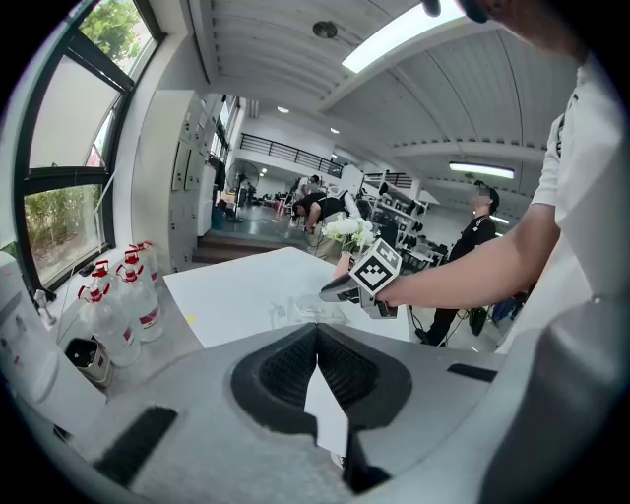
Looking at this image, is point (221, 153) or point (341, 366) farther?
point (221, 153)

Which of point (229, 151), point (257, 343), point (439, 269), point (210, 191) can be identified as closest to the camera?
point (257, 343)

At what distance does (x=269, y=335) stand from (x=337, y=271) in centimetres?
61.2

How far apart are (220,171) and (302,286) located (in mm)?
3831

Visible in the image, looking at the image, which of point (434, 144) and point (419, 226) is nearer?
point (434, 144)

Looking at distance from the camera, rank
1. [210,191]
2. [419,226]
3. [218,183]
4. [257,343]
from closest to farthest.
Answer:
[257,343], [210,191], [218,183], [419,226]

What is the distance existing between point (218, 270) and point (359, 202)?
3.16m

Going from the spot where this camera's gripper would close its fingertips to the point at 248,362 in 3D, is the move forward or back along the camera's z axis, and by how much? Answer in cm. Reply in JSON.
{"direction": "back", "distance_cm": 5.8}

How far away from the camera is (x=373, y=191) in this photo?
10.193ft

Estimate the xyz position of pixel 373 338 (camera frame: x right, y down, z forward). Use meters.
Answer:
(0.035, 0.052, 0.076)

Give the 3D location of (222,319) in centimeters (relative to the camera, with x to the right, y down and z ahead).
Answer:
(-22.3, 17.0, 30.9)

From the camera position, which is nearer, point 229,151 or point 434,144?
point 434,144

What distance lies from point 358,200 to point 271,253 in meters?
2.86

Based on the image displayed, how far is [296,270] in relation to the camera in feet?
2.23

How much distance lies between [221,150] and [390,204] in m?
5.76

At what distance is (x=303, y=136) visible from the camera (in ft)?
17.31

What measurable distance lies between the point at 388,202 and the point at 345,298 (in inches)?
134.08

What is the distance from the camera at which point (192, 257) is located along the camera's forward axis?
170.7cm

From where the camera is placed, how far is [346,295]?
314 mm

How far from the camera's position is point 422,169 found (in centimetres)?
316.0

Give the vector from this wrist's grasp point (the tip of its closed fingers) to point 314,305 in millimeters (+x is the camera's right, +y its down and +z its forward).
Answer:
(-8, 103, 292)

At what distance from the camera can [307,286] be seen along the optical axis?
56.7 centimetres

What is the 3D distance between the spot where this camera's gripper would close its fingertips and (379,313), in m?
0.24

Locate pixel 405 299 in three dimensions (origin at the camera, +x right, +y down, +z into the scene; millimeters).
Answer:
(180, 99, 260)

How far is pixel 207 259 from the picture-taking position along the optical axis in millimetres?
1820

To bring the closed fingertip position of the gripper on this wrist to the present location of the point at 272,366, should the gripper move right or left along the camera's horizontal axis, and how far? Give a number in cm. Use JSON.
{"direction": "left", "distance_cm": 2.8}

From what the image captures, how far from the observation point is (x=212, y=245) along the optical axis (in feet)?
6.81
